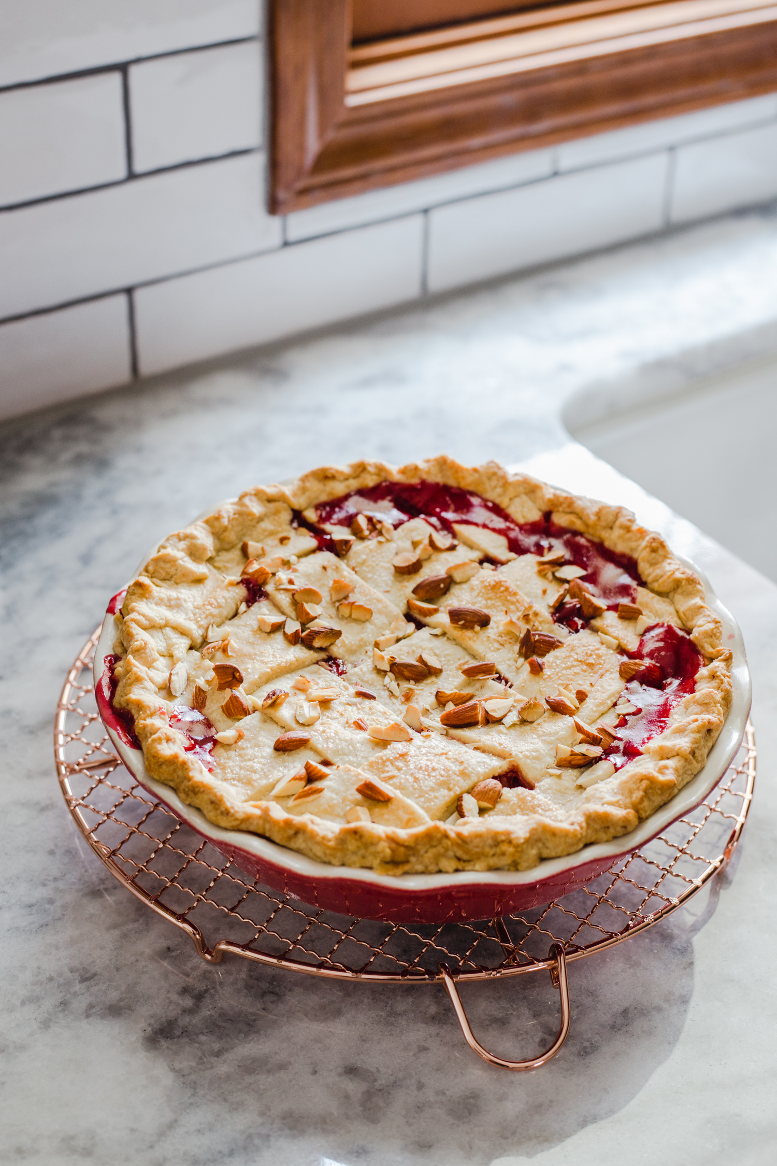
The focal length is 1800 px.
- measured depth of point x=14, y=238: 98.1 cm.
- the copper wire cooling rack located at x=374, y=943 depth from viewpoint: 75.0 cm.
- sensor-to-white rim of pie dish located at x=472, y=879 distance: 68.7 cm.
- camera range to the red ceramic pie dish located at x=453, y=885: 68.5 cm.
